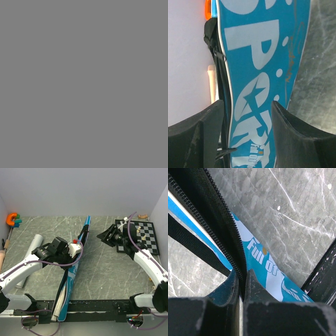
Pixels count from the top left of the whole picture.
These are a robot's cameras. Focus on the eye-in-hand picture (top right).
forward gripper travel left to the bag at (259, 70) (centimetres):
10.1
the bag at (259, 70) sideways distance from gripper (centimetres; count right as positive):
+1.6
